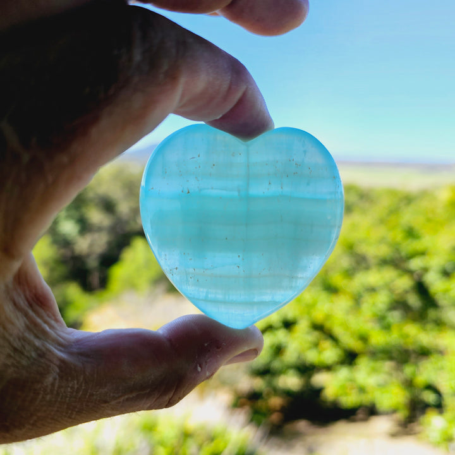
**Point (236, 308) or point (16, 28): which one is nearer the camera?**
Point (16, 28) sits closer.

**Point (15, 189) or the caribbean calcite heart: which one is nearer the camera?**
Point (15, 189) sits closer.

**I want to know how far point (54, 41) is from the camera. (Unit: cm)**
Estimated at 16.7 cm.

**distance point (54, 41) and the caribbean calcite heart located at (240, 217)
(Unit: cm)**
About 7.3 cm apart.

